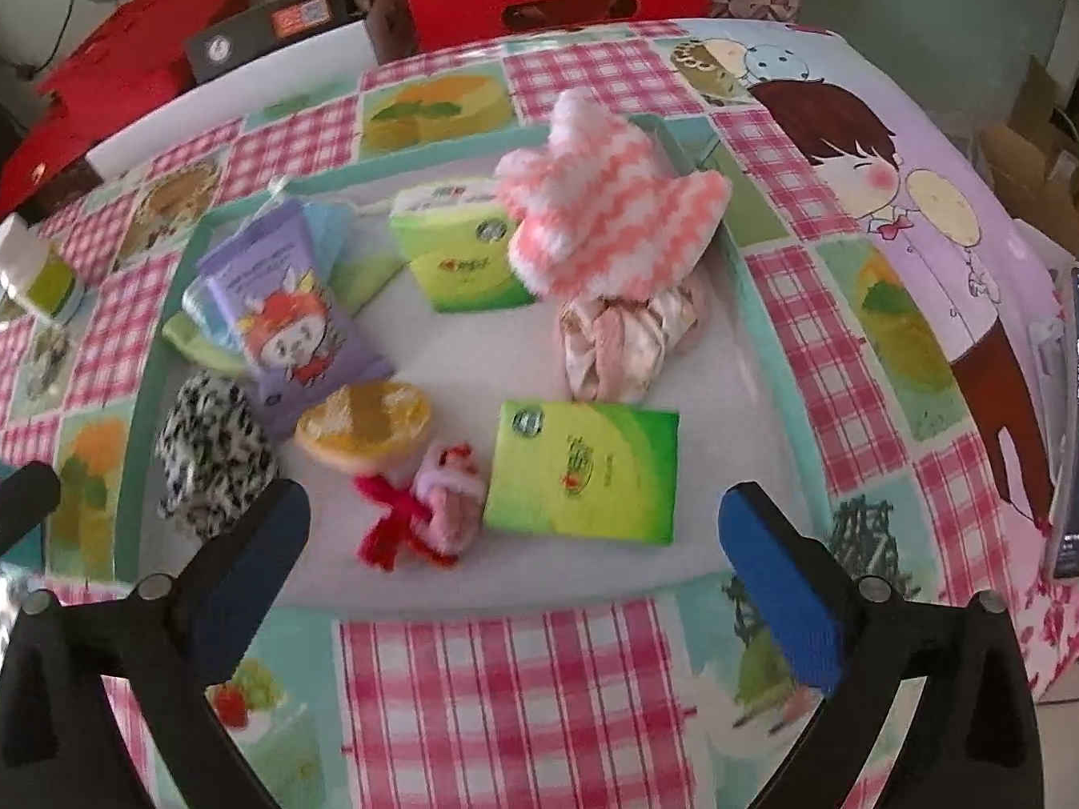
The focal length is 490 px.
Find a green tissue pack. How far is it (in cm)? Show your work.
Position in the image: (574, 469)
Edge pixels: (494, 461), (676, 478)
Size in pixels = √((676 - 494)² + (478 - 461)²) = 183 px
Real size ≈ 6.1 cm
Depth = focal length × real size / size in pixels = 490 × 6.1 / 183 = 16.3 cm
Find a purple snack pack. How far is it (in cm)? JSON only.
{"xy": [302, 346], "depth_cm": 19.9}
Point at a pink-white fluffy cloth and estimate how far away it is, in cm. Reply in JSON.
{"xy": [610, 223], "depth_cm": 17.9}
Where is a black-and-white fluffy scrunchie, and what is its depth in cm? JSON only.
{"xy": [218, 458], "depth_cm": 17.4}
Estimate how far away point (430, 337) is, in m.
0.223
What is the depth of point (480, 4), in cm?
42.4
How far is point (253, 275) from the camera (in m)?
0.207
